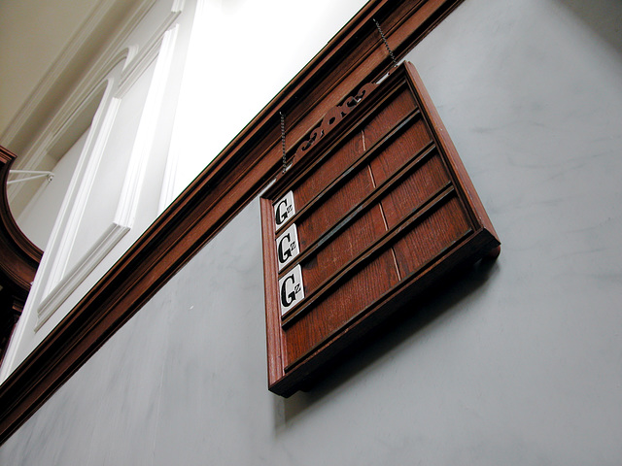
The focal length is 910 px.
- closer to viewer the hanging chain near (283, 142) vs the hymn board near (363, 226): the hymn board
- the hymn board near (363, 226) long side: 0.7 m
